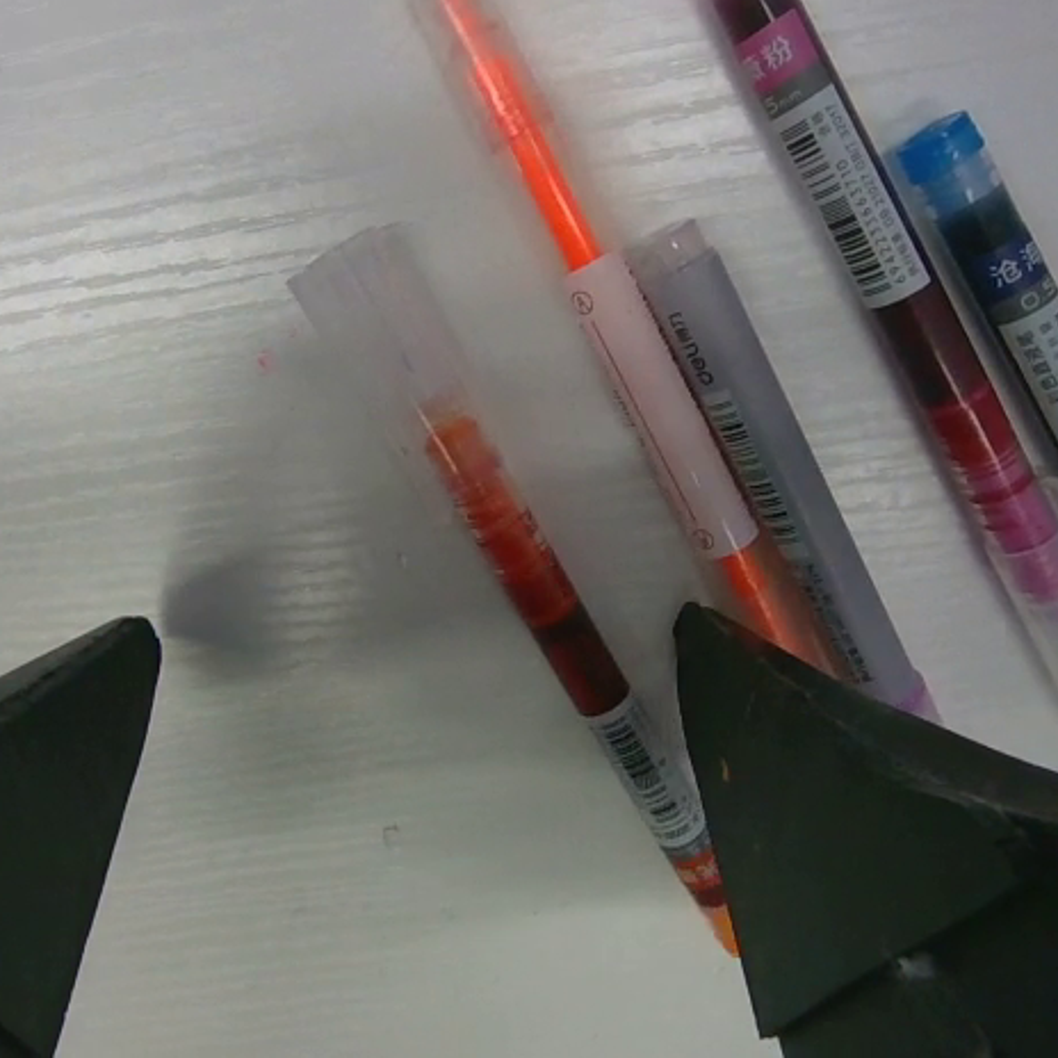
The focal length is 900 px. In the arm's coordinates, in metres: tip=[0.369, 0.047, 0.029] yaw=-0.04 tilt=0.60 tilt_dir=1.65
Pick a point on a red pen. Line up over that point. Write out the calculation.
Red pen: at (509, 546)
Going straight down, the gripper lands at: (413, 631)
Offset right in the image ≈ 0.016 m
Offset up in the image ≈ 0.018 m
Image right, in the arm's axes = (cos(yaw), sin(yaw)) = (cos(-0.04), sin(-0.04)) = (0.999, -0.040)
Image up, in the arm's axes = (-sin(yaw), cos(yaw)) = (0.040, 0.999)
Move = offset right × image right + offset up × image up = 0.016 × (0.999, -0.040) + 0.018 × (0.040, 0.999) = (0.017, 0.017) m
Goal = tip + move = (0.369, 0.047) + (0.017, 0.017) = (0.386, 0.064) m
Length of the move = √(0.017² + 0.017²) = 0.024 m
Lined up before moving (within 0.02 m)? 0.024 ≥ 0.02, so no
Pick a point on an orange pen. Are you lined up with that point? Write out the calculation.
Orange pen: at (589, 238)
Going straight down, the gripper lands at: (413, 631)
Offset right in the image ≈ 0.027 m
Offset up in the image ≈ 0.062 m
Image right, in the arm's axes = (cos(yaw), sin(yaw)) = (cos(-0.04), sin(-0.04)) = (0.999, -0.040)
Image up, in the arm's axes = (-sin(yaw), cos(yaw)) = (0.040, 0.999)
Move = offset right × image right + offset up × image up = 0.027 × (0.999, -0.040) + 0.062 × (0.040, 0.999) = (0.029, 0.061) m
Goal = tip + move = (0.369, 0.047) + (0.029, 0.061) = (0.398, 0.108) m
Length of the move = √(0.029² + 0.061²) = 0.068 m
Lined up (within 0.02 m)? 0.068 ≥ 0.02, so no
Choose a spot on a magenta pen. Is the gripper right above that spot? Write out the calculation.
Magenta pen: at (885, 263)
Going straight down, the gripper lands at: (413, 631)
Offset right in the image ≈ 0.066 m
Offset up in the image ≈ 0.059 m
Image right, in the arm's axes = (cos(yaw), sin(yaw)) = (cos(-0.04), sin(-0.04)) = (0.999, -0.040)
Image up, in the arm's axes = (-sin(yaw), cos(yaw)) = (0.040, 0.999)
Move = offset right × image right + offset up × image up = 0.066 × (0.999, -0.040) + 0.059 × (0.040, 0.999) = (0.068, 0.056) m
Goal = tip + move = (0.369, 0.047) + (0.068, 0.056) = (0.437, 0.103) m
Length of the move = √(0.068² + 0.056²) = 0.088 m
Lined up (within 0.02 m)? 0.088 ≥ 0.02, so no
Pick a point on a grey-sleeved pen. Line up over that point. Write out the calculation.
Grey-sleeved pen: at (783, 500)
Going straight down, the gripper lands at: (413, 631)
Offset right in the image ≈ 0.057 m
Offset up in the image ≈ 0.025 m
Image right, in the arm's axes = (cos(yaw), sin(yaw)) = (cos(-0.04), sin(-0.04)) = (0.999, -0.040)
Image up, in the arm's axes = (-sin(yaw), cos(yaw)) = (0.040, 0.999)
Move = offset right × image right + offset up × image up = 0.057 × (0.999, -0.040) + 0.025 × (0.040, 0.999) = (0.058, 0.023) m
Goal = tip + move = (0.369, 0.047) + (0.058, 0.023) = (0.427, 0.070) m
Length of the move = √(0.058² + 0.023²) = 0.062 m
Lined up before moving (within 0.02 m)? 0.062 ≥ 0.02, so no
